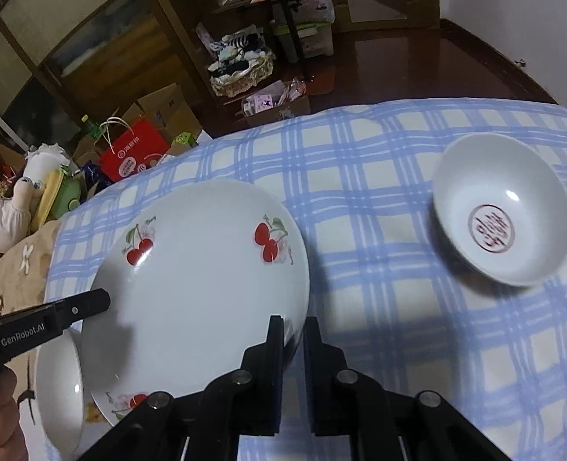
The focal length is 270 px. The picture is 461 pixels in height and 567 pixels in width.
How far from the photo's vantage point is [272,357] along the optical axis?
0.087 metres

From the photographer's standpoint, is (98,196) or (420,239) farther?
(98,196)

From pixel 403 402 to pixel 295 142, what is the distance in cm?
24.4

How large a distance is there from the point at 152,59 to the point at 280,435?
4.404ft

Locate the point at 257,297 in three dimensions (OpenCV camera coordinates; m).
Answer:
(-0.016, 0.040, 0.160)

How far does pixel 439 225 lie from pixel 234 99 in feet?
3.389

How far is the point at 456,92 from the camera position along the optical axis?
92.4cm

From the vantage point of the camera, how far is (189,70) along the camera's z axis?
997mm

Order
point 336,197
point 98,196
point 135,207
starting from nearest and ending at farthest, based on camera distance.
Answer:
point 336,197 → point 135,207 → point 98,196

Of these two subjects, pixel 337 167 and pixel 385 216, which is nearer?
pixel 385 216

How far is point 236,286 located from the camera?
0.559 feet

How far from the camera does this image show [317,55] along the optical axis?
1199mm

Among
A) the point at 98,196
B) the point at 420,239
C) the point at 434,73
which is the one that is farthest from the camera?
the point at 434,73

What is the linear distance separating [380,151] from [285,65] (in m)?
1.226

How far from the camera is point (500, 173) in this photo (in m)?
0.153

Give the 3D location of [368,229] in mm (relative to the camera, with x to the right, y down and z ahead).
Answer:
(63, -1, 193)

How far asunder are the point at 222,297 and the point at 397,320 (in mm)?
115

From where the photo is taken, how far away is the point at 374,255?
0.593 ft

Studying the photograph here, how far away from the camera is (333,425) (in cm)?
5.9

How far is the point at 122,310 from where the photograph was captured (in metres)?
0.188

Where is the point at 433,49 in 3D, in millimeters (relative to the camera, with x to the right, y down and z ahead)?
(873, -1119, 1157)

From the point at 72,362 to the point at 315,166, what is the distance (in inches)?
11.04

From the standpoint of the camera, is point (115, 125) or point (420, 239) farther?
point (115, 125)
